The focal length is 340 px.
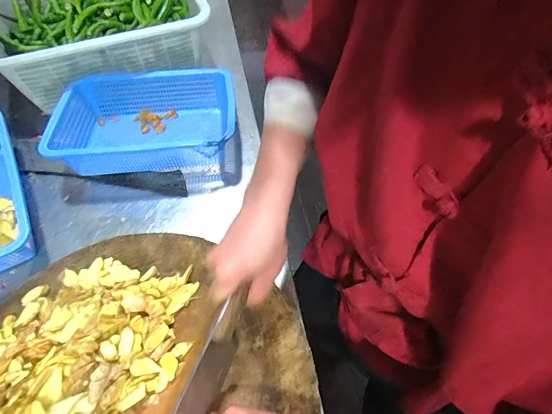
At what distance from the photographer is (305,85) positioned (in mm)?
353

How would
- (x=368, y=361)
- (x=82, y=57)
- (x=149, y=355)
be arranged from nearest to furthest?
(x=149, y=355) → (x=368, y=361) → (x=82, y=57)

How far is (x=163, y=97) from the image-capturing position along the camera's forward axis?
0.70m

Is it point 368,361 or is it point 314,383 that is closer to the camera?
point 314,383

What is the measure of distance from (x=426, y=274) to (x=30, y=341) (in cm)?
41.5

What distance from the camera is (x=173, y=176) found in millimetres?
605

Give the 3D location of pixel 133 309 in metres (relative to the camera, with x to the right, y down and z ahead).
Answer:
(-0.172, 0.124, 0.412)

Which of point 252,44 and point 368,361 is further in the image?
point 252,44

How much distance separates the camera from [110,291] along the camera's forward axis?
0.43 meters

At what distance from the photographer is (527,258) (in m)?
0.19

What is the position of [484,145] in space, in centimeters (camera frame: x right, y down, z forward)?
(12.4, -3.7, 20.4)

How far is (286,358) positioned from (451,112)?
0.32 metres

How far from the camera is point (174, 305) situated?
1.438ft

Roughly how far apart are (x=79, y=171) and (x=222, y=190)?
0.806 ft

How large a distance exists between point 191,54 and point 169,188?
12.22 inches

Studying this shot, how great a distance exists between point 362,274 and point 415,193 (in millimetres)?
165

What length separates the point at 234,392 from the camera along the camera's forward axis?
38.9 centimetres

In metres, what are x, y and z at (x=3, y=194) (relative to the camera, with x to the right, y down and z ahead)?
(-0.520, -0.024, 0.655)

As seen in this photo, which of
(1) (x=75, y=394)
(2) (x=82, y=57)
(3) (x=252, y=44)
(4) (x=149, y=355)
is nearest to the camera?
(1) (x=75, y=394)

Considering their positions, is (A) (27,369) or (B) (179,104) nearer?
(A) (27,369)

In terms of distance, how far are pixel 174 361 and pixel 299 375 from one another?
0.481 feet

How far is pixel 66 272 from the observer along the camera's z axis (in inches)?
17.80

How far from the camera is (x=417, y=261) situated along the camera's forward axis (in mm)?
277
